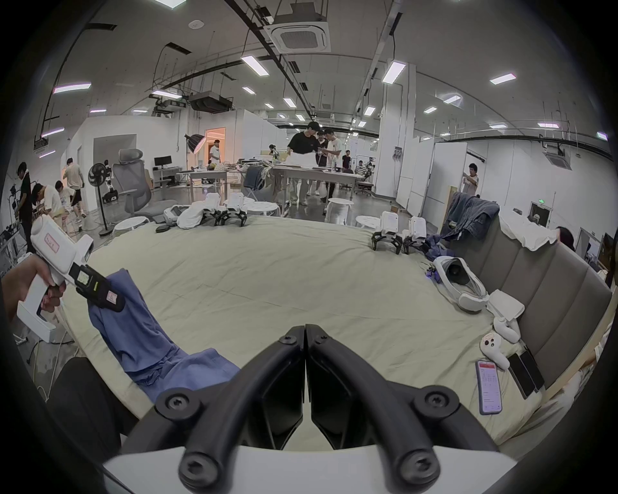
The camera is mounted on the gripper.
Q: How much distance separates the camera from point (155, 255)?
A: 60 centimetres
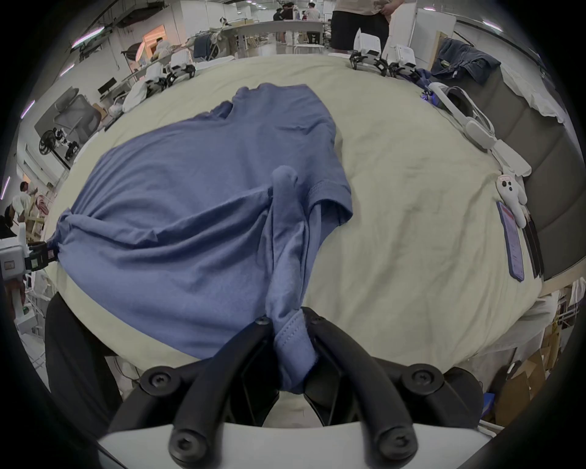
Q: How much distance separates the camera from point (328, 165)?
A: 17 centimetres
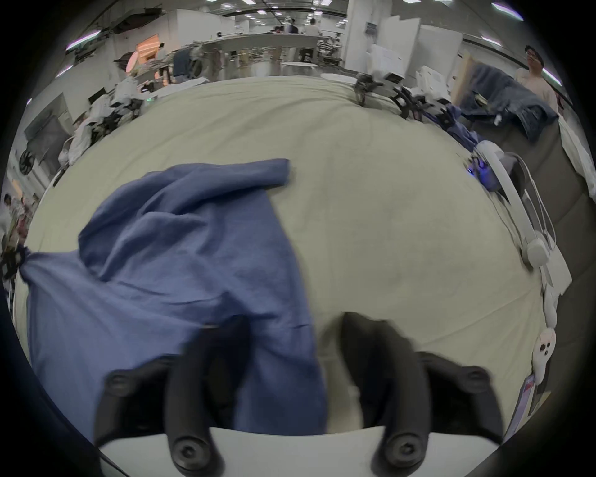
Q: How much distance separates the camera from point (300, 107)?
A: 27 centimetres
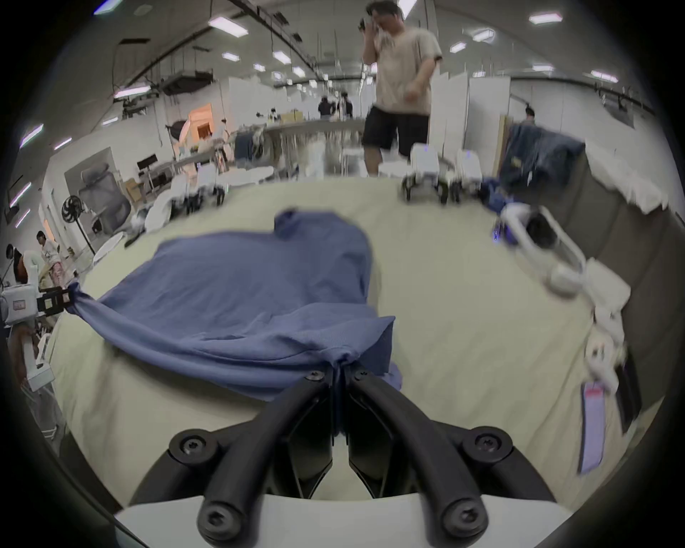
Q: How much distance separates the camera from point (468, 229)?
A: 46 centimetres
